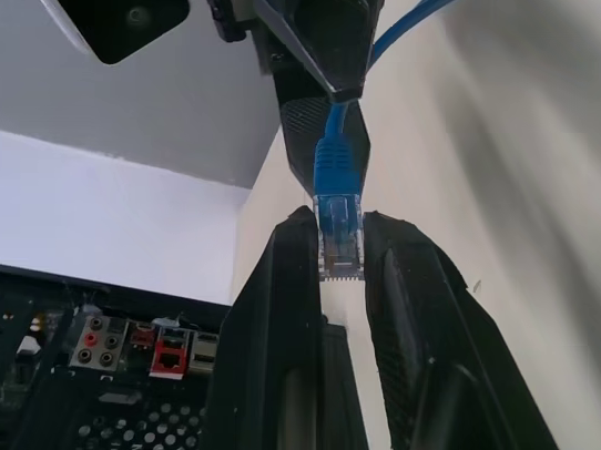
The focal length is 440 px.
How much jaw opening does the plug near (337, 220) require (m)? Roughly is fine.
0.01m.
